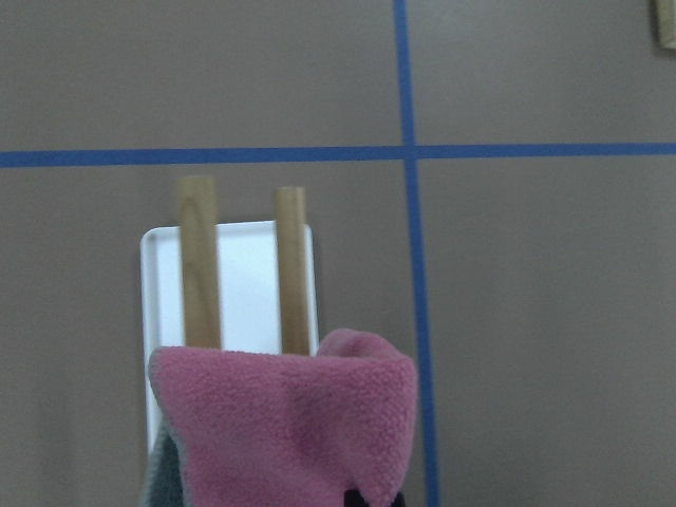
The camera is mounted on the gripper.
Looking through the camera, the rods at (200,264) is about 7.4in away.
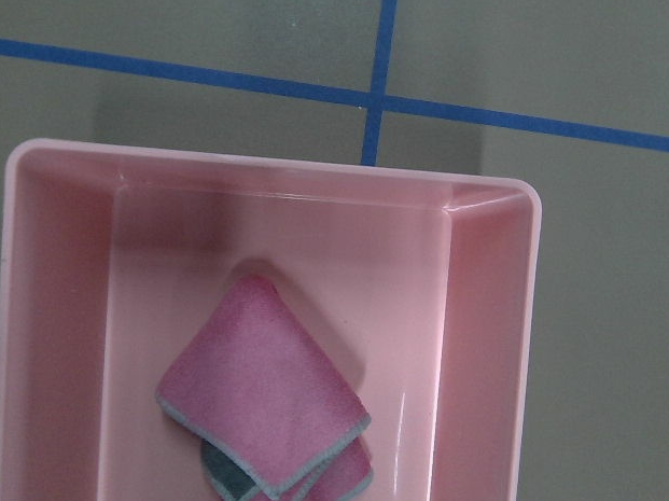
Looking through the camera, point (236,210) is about 12.8in away.
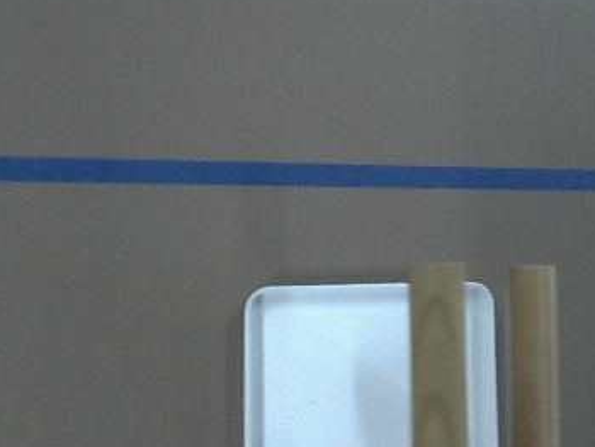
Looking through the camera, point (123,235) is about 12.7in away.
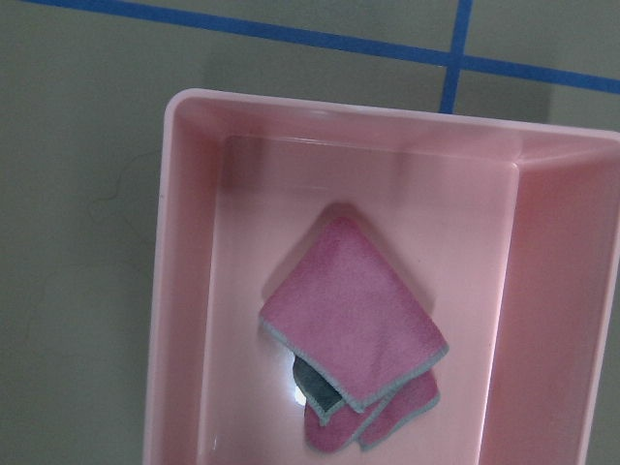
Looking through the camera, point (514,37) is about 12.8in away.
